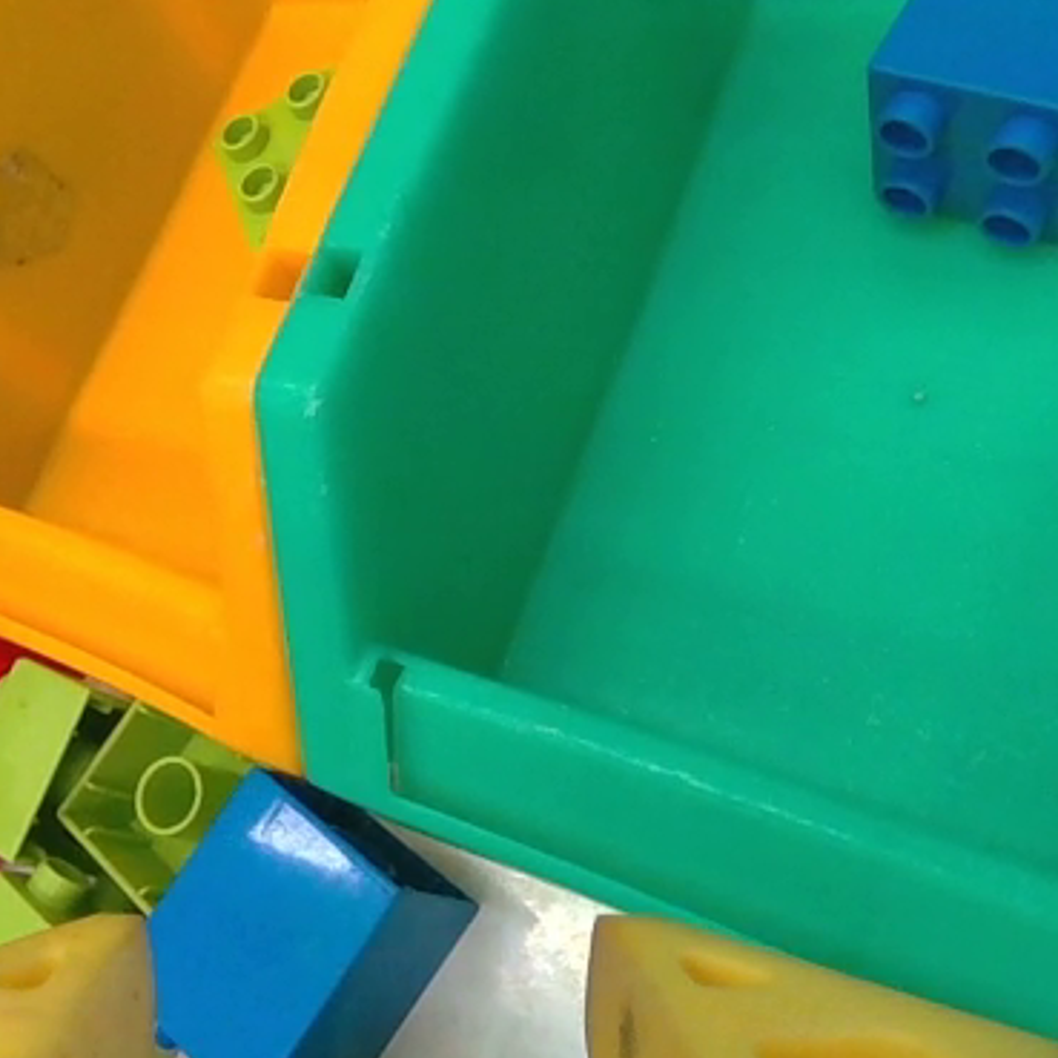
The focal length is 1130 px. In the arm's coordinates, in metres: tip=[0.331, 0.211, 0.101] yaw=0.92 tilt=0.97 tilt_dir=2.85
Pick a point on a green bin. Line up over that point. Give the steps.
Green bin: at (597, 766)
Going straight down, the gripper lands at: (637, 1008)
Gap right in the picture ~ 0.009 m (as if seen from straight overhead; perspective puts the point's pixel left of the landing spot)
Gap up in the picture ~ 0.027 m
Picture right, in the arm's axes = (cos(yaw), sin(yaw)) = (cos(0.92), sin(0.92)) = (0.606, 0.796)
Picture up, in the arm's axes = (-sin(yaw), cos(yaw)) = (-0.796, 0.606)
Move = gap right * picture right + gap up * picture up = 0.009 * (0.606, 0.796) + 0.027 * (-0.796, 0.606) = (-0.016, 0.024) m
Target = tip + move = (0.331, 0.211) + (-0.016, 0.024) = (0.315, 0.235) m
Distance to move = sqrt((-0.016)**2 + 0.024**2) = 0.029 m
Lined up before the move (within 0.02 m)? 0.029 >= 0.02, so no
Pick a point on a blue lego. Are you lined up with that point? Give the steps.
Blue lego: at (308, 953)
Going straight down, the gripper lands at: (637, 1008)
Gap right in the picture ~ -0.040 m
Gap up in the picture ~ 0.008 m
Picture right, in the arm's axes = (cos(yaw), sin(yaw)) = (cos(0.92), sin(0.92)) = (0.606, 0.796)
Picture up, in the arm's axes = (-sin(yaw), cos(yaw)) = (-0.796, 0.606)
Move = gap right * picture right + gap up * picture up = -0.040 * (0.606, 0.796) + 0.008 * (-0.796, 0.606) = (-0.031, -0.027) m
Target = tip + move = (0.331, 0.211) + (-0.031, -0.027) = (0.300, 0.184) m
Distance to move = sqrt((-0.031)**2 + (-0.027)**2) = 0.041 m
Lined up (within 0.02 m)? 0.041 >= 0.02, so no
